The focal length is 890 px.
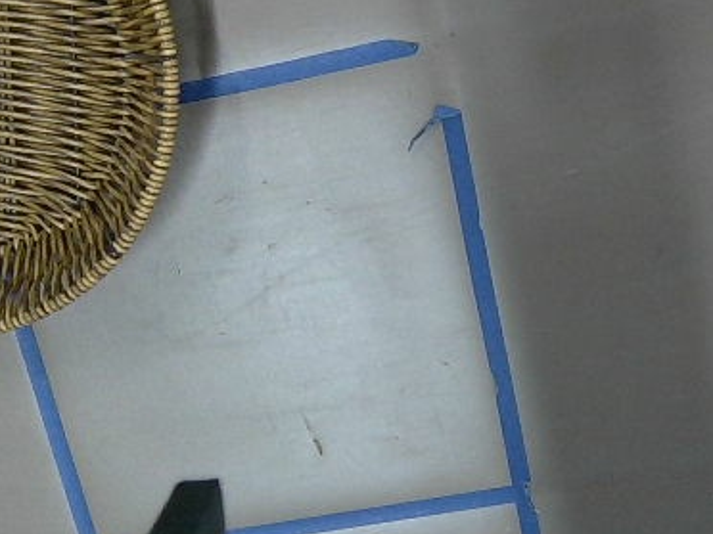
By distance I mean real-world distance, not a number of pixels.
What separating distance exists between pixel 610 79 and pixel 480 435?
18.8 centimetres

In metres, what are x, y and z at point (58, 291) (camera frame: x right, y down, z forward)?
(-0.137, 0.011, 0.420)

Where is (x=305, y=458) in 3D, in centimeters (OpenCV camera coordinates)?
(-2.6, 9.8, 46.7)

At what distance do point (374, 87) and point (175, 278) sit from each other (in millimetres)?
137

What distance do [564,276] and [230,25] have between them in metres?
0.198

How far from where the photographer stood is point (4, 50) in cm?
41.7

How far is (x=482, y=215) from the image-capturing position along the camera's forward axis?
1.381ft

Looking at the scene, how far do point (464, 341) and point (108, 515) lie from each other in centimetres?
21.3

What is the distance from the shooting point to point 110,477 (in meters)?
0.481

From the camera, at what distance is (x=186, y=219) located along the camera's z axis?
43.7 cm

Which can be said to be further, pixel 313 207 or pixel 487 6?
pixel 313 207

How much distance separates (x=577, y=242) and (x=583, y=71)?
0.266 feet

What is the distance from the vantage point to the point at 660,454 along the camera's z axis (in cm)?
44.7

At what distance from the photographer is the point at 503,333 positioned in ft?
1.433

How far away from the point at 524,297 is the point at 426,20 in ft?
0.463

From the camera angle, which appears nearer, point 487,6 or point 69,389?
point 487,6

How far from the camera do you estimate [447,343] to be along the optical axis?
44.1cm

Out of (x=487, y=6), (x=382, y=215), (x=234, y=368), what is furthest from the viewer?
(x=234, y=368)

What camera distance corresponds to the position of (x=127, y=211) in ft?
1.332

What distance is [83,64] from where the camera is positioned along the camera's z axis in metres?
0.414

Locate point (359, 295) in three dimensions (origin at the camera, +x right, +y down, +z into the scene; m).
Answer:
(0.002, 0.014, 0.439)

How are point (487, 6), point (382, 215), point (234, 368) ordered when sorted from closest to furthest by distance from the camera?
1. point (487, 6)
2. point (382, 215)
3. point (234, 368)
